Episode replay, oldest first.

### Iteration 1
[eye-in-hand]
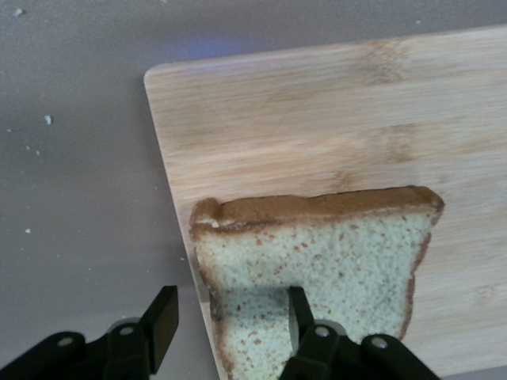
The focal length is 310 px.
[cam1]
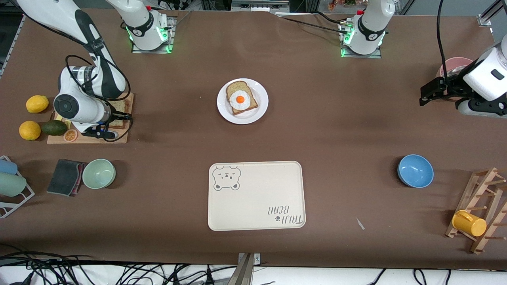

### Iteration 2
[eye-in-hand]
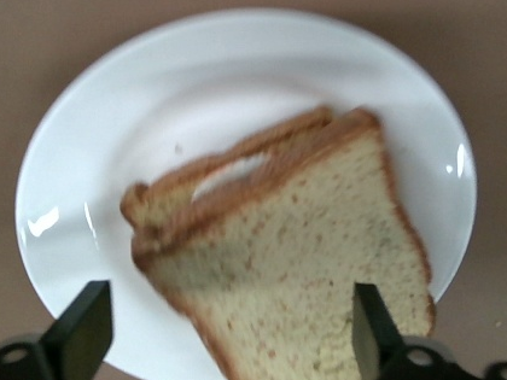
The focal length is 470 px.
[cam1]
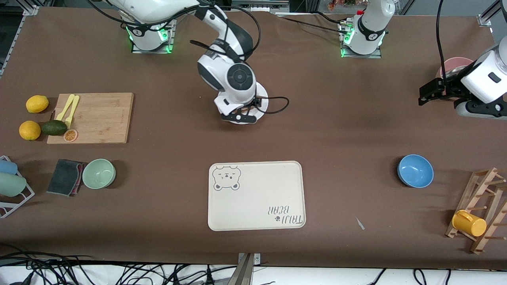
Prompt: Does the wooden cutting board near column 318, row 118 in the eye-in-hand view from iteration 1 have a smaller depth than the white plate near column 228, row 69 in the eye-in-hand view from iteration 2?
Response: yes

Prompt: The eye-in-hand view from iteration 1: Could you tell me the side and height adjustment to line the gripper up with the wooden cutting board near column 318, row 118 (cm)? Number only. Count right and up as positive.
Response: (+3.8, +9.5)

